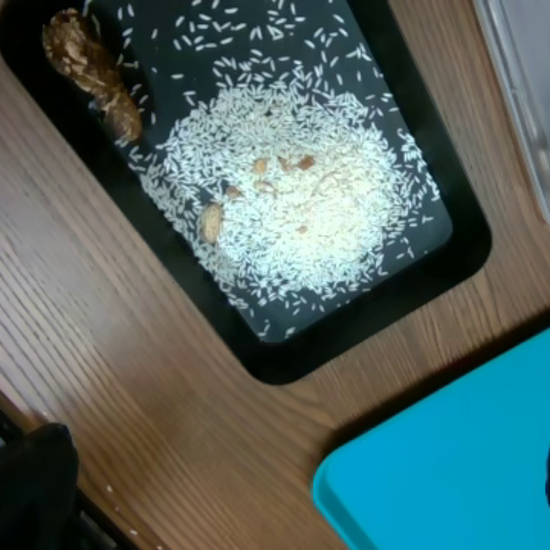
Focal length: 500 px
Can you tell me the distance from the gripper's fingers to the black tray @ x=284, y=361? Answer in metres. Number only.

0.272

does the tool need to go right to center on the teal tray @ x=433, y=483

Yes

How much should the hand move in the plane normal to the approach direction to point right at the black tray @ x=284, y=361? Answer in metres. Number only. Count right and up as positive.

[-0.023, -0.144]

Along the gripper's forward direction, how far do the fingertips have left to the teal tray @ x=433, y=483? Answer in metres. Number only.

0.252

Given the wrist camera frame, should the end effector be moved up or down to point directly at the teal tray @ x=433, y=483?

down

